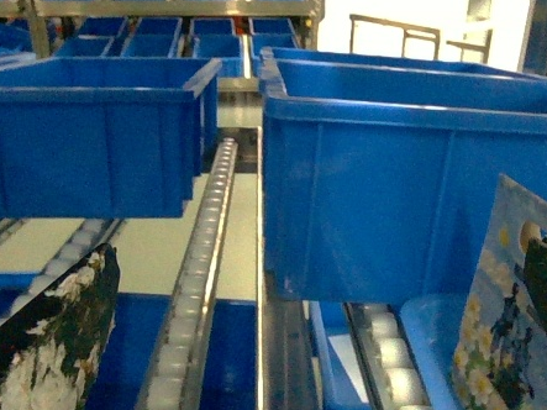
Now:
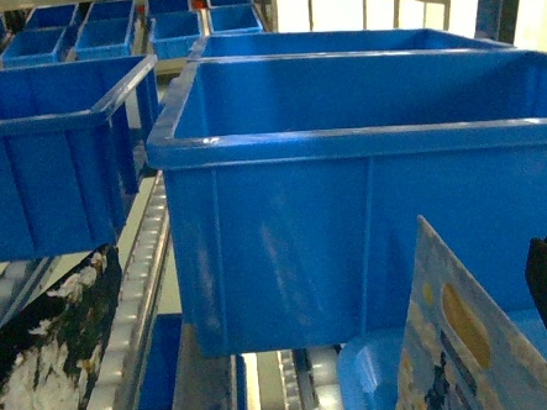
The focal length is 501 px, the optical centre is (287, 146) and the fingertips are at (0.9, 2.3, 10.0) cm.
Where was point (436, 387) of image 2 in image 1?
[505, 315]
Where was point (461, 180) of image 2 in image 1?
[527, 164]
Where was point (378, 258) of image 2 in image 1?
[445, 227]
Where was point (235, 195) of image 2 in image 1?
[334, 150]
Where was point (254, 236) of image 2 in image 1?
[344, 191]
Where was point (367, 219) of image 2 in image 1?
[441, 187]
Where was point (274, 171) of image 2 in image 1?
[370, 133]
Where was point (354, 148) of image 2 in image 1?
[441, 121]
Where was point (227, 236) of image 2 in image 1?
[321, 187]
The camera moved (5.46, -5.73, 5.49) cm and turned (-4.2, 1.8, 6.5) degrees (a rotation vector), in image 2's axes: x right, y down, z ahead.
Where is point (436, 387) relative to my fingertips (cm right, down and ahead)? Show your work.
In image 1: (505, 315)
Lens distortion: small
Corrected for the turn = (505, 315) rotated by (4.2, -1.8, -6.5) degrees = (498, 249)
Parallax in y = 249 - 387 = -138 px
Pixels from centre = 249 - 146 = 103 px
Depth = (focal length × move down - pixels from centre × move ahead) / parallax = (501 × (-5.73) - 103 × 5.49) / (-138) = (-2870.73 - 565.47) / (-138) = -3436.2 / (-138) = 24.9 cm
Right of the camera ≈ 7.5 cm
Down from the camera ≈ 12.1 cm
Offset = (right, down, depth) - fingertips = (7.5, 12.1, 24.9) - (0.9, 2.3, 10.0) = (6.6, 9.8, 14.9) cm
Between the fingers? no
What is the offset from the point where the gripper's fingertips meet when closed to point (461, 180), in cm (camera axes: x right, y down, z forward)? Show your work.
In image 1: (527, 164)
Lens distortion: small
Corrected for the turn = (527, 164) rotated by (4.2, -1.8, -6.5) degrees = (507, 101)
Parallax in y = 101 - 180 = -79 px
Pixels from centre = 101 - 146 = -45 px
Depth = (focal length × move down - pixels from centre × move ahead) / parallax = (501 × (-5.73) - (-45) × 5.49) / (-79) = (-2870.73 - (-247.05)) / (-79) = -2623.68 / (-79) = 33.2 cm
Right of the camera = (x - centre x) × depth / focal length = (461 - 287) × 33.2 / 501 = 11.5 cm
Down from the camera = (y - centre y) × depth / focal length = (180 - 146) × 33.2 / 501 = 2.3 cm
Offset = (right, down, depth) - fingertips = (11.5, 2.3, 33.2) - (0.9, 2.3, 10.0) = (10.6, 0.0, 23.2) cm
Between the fingers? no
